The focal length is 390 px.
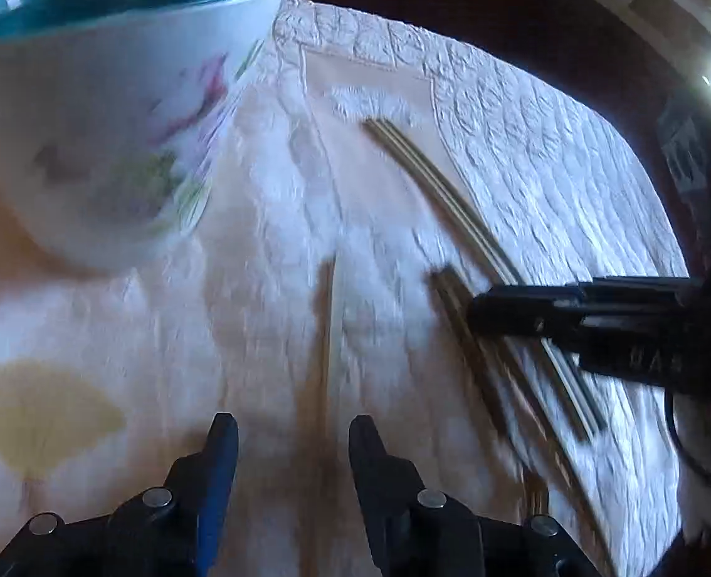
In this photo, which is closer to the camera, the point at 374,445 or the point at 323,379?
the point at 374,445

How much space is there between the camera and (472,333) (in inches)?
7.30

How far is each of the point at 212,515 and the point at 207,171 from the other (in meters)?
0.11

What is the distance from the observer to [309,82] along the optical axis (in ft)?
0.72

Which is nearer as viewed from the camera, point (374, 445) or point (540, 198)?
point (374, 445)

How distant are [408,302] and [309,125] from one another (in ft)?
0.39

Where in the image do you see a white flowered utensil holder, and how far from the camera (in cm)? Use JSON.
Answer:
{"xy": [122, 133], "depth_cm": 7.6}

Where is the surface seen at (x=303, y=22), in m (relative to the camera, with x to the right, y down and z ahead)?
(-0.025, -0.177, 0.211)

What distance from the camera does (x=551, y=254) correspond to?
25.4 cm

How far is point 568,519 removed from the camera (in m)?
0.16

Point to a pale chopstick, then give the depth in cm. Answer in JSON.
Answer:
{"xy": [327, 340], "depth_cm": 15.2}

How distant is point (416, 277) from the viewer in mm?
188

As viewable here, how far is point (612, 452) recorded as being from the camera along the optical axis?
0.19 metres

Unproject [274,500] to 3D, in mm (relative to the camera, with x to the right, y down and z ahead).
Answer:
(-26, 71, 115)

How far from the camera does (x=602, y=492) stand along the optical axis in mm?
176

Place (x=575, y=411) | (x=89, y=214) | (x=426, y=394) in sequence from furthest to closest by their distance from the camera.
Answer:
(x=575, y=411)
(x=426, y=394)
(x=89, y=214)

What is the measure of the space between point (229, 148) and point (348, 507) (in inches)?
6.88

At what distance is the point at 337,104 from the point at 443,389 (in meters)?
0.18

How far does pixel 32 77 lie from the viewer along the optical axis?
0.05 meters
